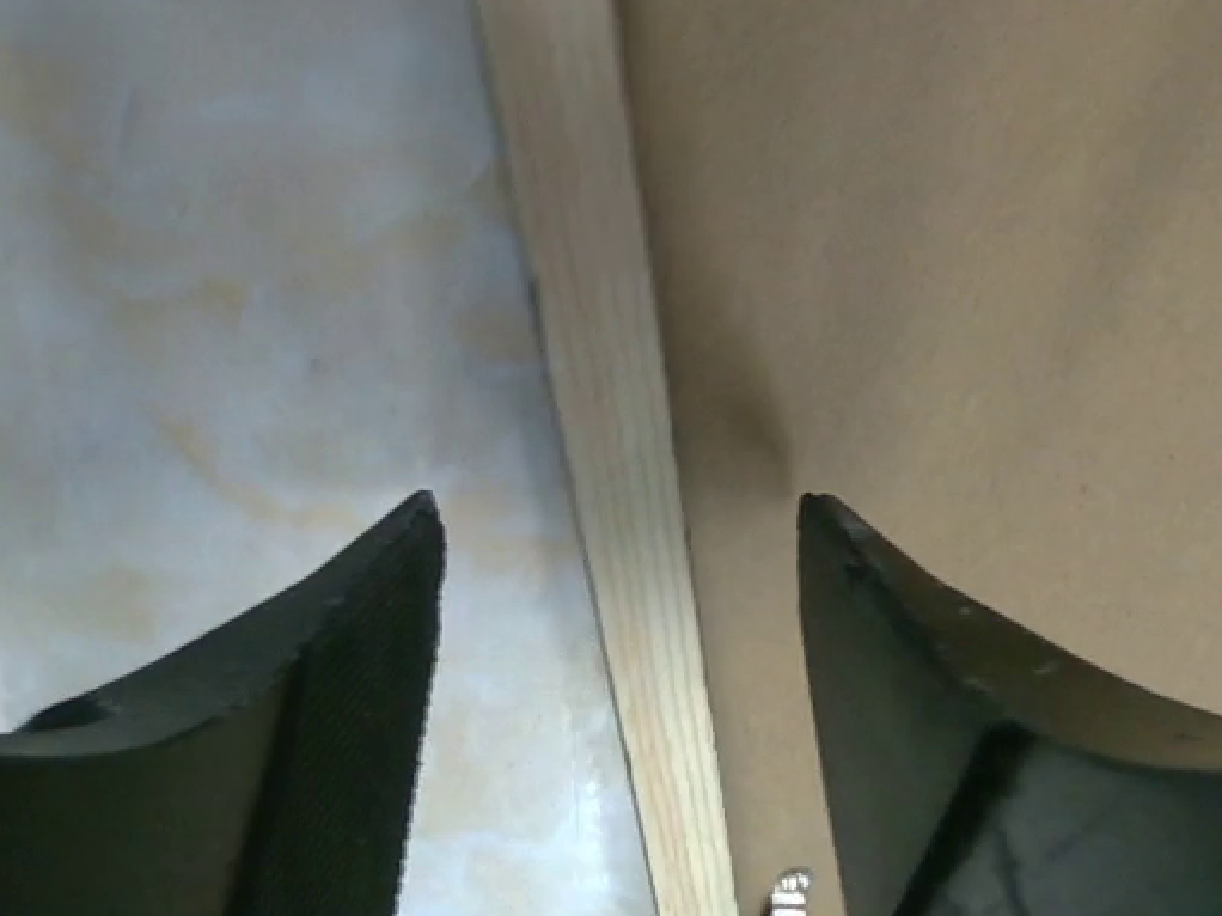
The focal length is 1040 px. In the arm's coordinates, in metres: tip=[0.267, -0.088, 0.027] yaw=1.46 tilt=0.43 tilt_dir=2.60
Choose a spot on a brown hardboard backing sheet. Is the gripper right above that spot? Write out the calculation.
Brown hardboard backing sheet: at (1129, 94)
Going straight down, the gripper lands at: (609, 485)
Offset right in the picture ≈ 0.072 m
Offset up in the picture ≈ 0.057 m
Picture right, in the arm's axes = (cos(yaw), sin(yaw)) = (cos(1.46), sin(1.46)) = (0.111, 0.994)
Picture up, in the arm's axes = (-sin(yaw), cos(yaw)) = (-0.994, 0.111)
Move = offset right × picture right + offset up × picture up = 0.072 × (0.111, 0.994) + 0.057 × (-0.994, 0.111) = (-0.049, 0.078) m
Goal = tip + move = (0.267, -0.088) + (-0.049, 0.078) = (0.218, -0.010) m
Length of the move = √((-0.049)² + 0.078²) = 0.092 m
Lined up (within 0.02 m)? 0.092 ≥ 0.02, so no
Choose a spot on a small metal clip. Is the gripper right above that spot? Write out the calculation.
Small metal clip: at (785, 914)
Going straight down, the gripper lands at: (609, 485)
Offset right in the picture ≈ 0.040 m
Offset up in the picture ≈ -0.119 m
Picture right, in the arm's axes = (cos(yaw), sin(yaw)) = (cos(1.46), sin(1.46)) = (0.111, 0.994)
Picture up, in the arm's axes = (-sin(yaw), cos(yaw)) = (-0.994, 0.111)
Move = offset right × picture right + offset up × picture up = 0.040 × (0.111, 0.994) + (-0.119) × (-0.994, 0.111) = (0.123, 0.027) m
Goal = tip + move = (0.267, -0.088) + (0.123, 0.027) = (0.390, -0.061) m
Length of the move = √(0.123² + 0.027²) = 0.126 m
Lined up (within 0.02 m)? 0.126 ≥ 0.02, so no
